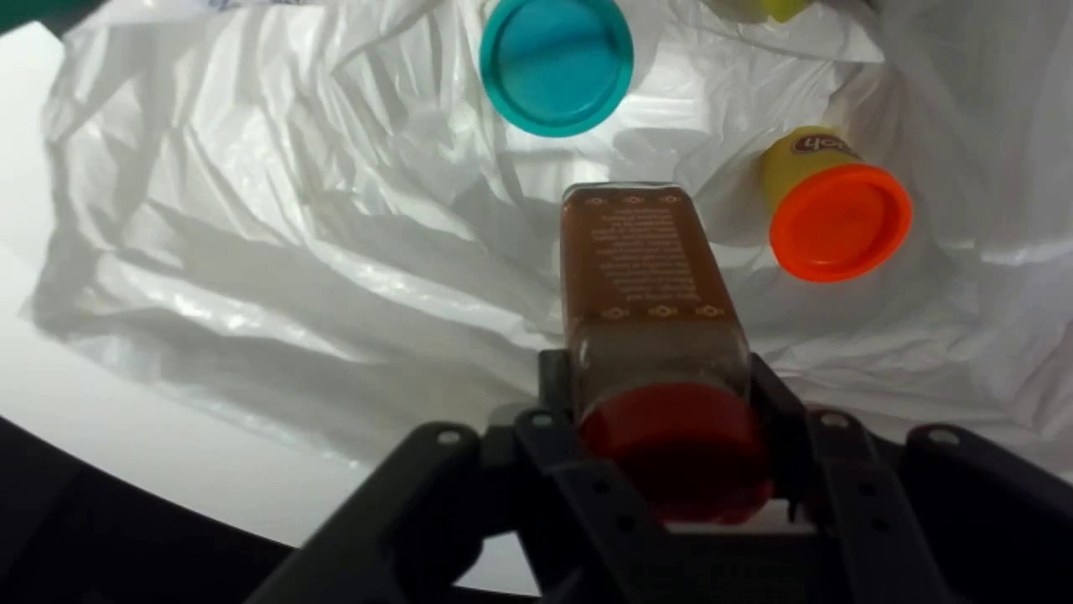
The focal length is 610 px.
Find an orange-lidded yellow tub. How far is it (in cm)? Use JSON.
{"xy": [830, 210], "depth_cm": 23.8}
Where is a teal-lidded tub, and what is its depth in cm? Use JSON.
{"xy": [558, 68], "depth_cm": 20.6}
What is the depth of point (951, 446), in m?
0.114
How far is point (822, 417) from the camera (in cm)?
12.7
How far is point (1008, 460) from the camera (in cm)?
11.2
